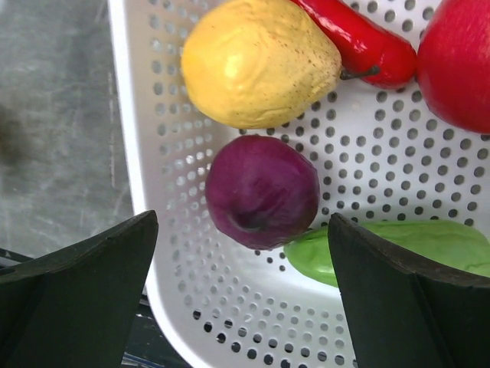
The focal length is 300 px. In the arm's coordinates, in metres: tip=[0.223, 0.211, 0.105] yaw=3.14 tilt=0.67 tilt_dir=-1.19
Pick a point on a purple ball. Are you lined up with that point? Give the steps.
Purple ball: at (262, 187)
Spot straight below the gripper: (256, 201)
Gap right in the image ≈ 0.003 m
Gap up in the image ≈ 0.007 m
Image right, in the arm's axes = (cos(yaw), sin(yaw)) = (cos(3.14), sin(3.14)) = (-1.000, 0.002)
Image up, in the arm's axes = (-sin(yaw), cos(yaw)) = (-0.002, -1.000)
Move = gap right × image right + gap up × image up = 0.003 × (-1.000, 0.002) + 0.007 × (-0.002, -1.000) = (-0.003, -0.007) m
New position = tip + move = (0.223, 0.211) + (-0.003, -0.007) = (0.220, 0.204) m
Length of the move = √((-0.003)² + (-0.007)²) = 0.008 m
Lined up (within 0.02 m)? 0.008 < 0.02, so yes
